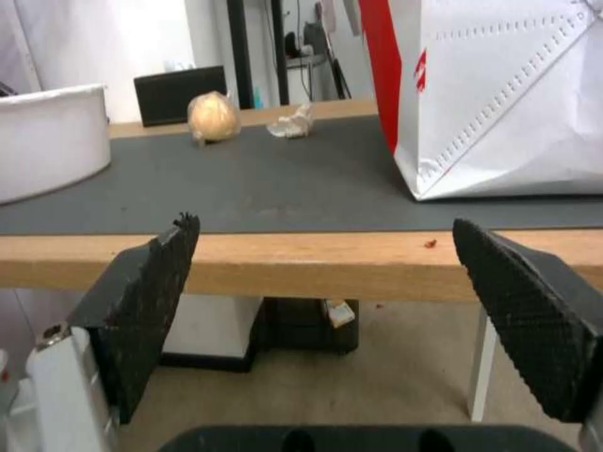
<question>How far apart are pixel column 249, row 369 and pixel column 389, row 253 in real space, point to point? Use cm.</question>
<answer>114.4 cm</answer>
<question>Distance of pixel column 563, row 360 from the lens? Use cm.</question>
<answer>7.2 cm</answer>
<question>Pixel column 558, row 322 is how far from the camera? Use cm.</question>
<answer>7.4 cm</answer>
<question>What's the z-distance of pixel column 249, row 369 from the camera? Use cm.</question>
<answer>124.3 cm</answer>
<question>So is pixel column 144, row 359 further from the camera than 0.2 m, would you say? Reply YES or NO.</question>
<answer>NO</answer>
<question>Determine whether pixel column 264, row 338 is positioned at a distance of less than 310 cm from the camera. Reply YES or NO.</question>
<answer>YES</answer>
